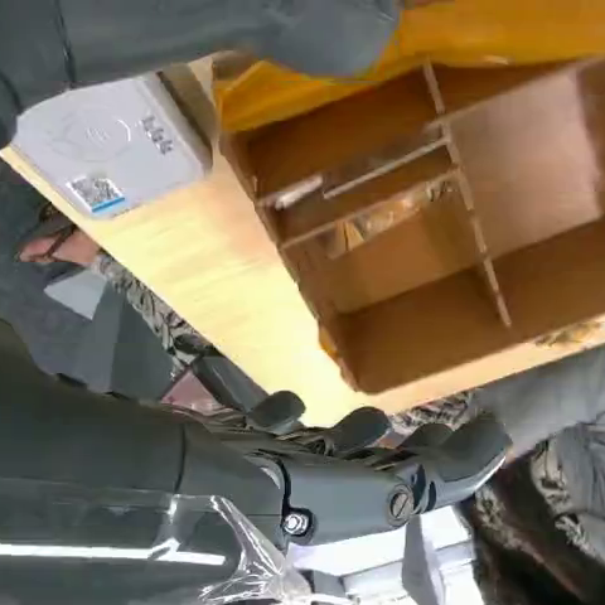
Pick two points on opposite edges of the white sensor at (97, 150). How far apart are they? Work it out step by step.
Actual size ~ 8.3 cm
Opposite edges: (42, 176), (180, 113)
Apparent size = sqrt((180 - 42)**2 + (176 - 113)**2) = 152 px
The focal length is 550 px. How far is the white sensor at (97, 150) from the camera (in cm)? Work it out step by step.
Depth = focal length * actual size / apparent size = 550 * 8.3 / 152 = 30.0 cm
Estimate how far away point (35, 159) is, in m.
0.285
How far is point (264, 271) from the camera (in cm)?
44.0
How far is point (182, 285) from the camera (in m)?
0.429
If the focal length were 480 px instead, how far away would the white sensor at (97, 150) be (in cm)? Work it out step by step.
Depth = focal length * actual size / apparent size = 480 * 8.3 / 152 = 26.2 cm
